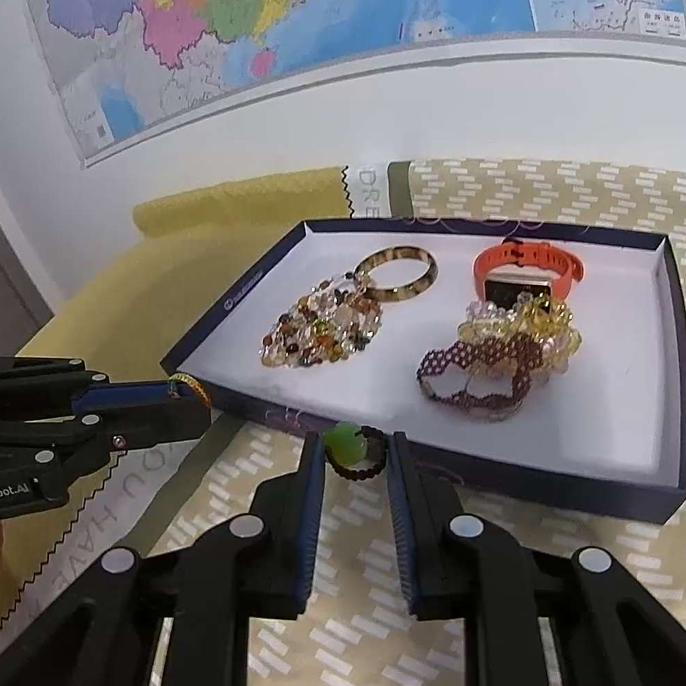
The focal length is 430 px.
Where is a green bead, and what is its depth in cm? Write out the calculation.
Position in the image: (348, 447)
Endpoints: (336, 424), (355, 463)
Span in pixels = sqrt((355 - 336)^2 + (463 - 424)^2) = 43 px
True span ≈ 1.4 cm
Depth = focal length * true span / span in pixels = 430 * 1.4 / 43 = 14.0 cm
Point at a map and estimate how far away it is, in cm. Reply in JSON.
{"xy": [168, 5], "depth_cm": 36.0}
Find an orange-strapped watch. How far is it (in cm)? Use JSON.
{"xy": [535, 254], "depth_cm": 27.2}
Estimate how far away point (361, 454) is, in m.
0.127
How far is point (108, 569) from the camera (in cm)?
6.2
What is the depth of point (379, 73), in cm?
34.1
